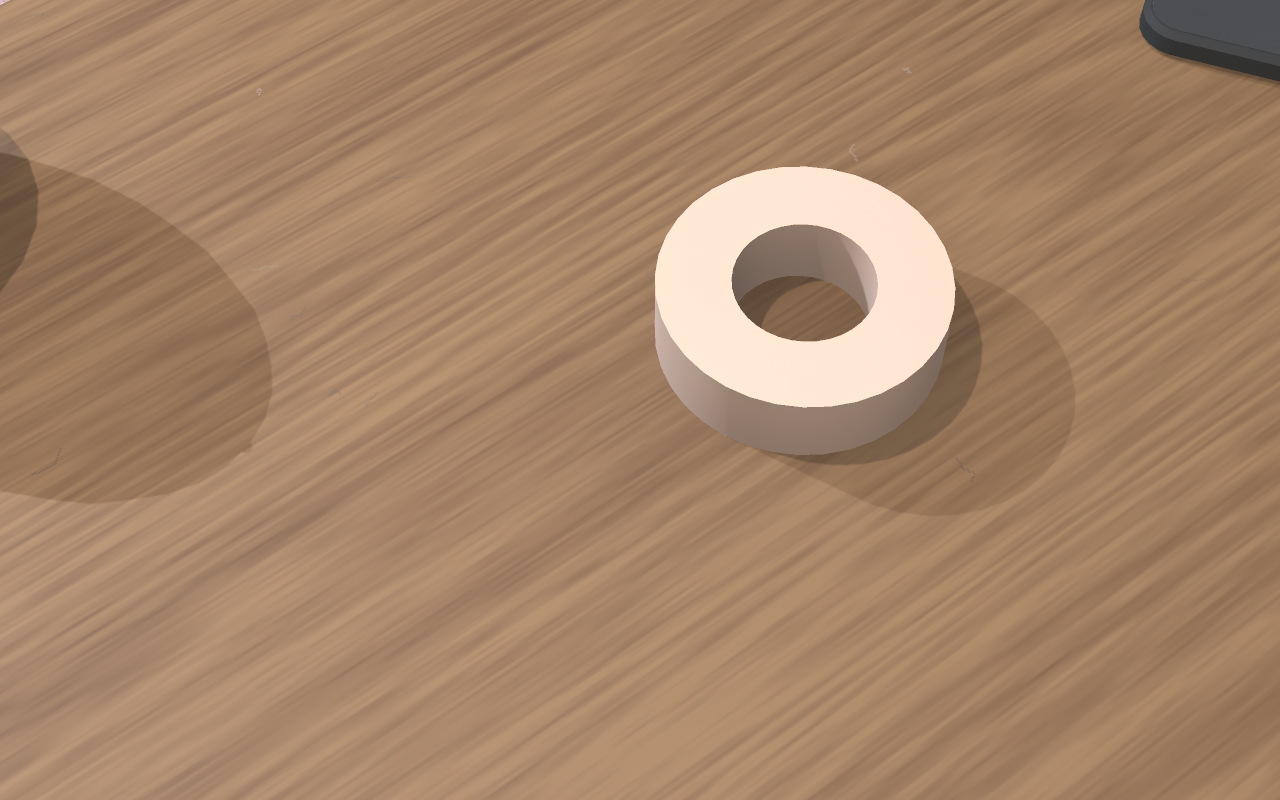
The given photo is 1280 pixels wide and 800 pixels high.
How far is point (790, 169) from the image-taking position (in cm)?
43.9

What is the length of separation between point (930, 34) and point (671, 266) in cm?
11.2

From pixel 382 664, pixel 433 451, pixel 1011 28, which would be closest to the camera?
pixel 382 664

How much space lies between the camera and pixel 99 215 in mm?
457

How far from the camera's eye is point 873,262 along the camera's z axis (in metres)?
0.424

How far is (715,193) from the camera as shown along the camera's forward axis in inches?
17.13

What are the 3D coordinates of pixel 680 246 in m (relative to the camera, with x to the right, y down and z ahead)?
(0.009, -0.034, 0.427)

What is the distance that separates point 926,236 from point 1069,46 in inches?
3.53

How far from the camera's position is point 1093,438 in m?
0.421

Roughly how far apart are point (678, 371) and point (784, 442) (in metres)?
0.028

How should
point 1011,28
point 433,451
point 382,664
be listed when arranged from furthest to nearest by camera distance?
1. point 1011,28
2. point 433,451
3. point 382,664

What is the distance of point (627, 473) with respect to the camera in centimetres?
41.7

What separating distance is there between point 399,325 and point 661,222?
6.7cm

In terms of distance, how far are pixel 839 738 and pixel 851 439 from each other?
0.223 feet

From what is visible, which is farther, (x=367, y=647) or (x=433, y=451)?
(x=433, y=451)

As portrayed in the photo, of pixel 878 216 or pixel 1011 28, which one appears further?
pixel 1011 28

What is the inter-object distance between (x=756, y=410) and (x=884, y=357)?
0.030 m

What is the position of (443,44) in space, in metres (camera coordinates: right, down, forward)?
(-0.050, -0.090, 0.487)

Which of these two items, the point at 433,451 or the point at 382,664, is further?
the point at 433,451

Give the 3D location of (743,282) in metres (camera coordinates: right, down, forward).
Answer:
(0.024, -0.027, 0.438)

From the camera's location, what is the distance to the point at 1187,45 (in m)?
0.477

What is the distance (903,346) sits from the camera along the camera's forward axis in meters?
0.412

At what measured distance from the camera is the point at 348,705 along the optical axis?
0.387 meters
